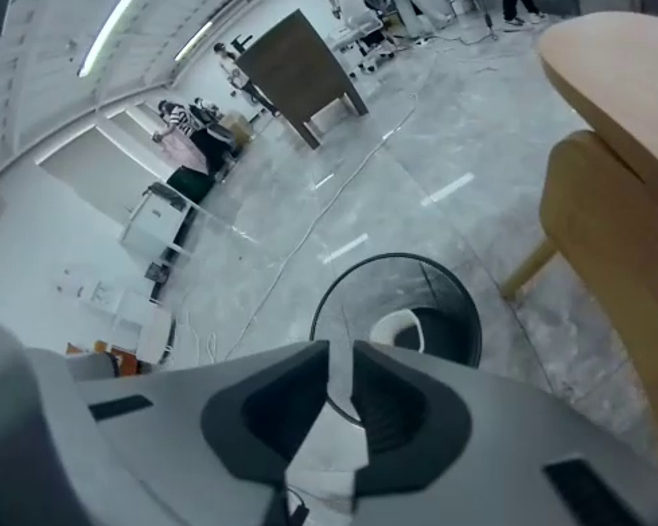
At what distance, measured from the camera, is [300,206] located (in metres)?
1.006

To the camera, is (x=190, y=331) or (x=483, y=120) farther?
(x=190, y=331)

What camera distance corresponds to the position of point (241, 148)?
3087mm

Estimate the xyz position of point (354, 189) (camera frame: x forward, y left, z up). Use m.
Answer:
(0.815, -0.107, 0.312)

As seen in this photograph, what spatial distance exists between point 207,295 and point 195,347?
335mm

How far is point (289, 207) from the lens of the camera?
1069 millimetres

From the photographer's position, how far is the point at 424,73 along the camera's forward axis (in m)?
0.948

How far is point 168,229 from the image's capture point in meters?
2.214

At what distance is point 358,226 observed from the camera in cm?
71.0

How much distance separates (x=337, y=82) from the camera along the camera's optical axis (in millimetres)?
915

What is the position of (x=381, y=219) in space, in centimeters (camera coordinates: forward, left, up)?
(66.2, -17.8, 14.5)

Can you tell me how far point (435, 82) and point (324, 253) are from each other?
1194 millimetres

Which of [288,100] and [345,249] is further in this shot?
[288,100]

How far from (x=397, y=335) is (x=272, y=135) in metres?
2.755

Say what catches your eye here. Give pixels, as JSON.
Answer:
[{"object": "round black mesh trash bin", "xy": [440, 287]}, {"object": "round light wooden table", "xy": [655, 100]}]

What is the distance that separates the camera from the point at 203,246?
174.0cm

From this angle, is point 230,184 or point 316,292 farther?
point 230,184

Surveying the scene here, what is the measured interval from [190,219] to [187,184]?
551 millimetres
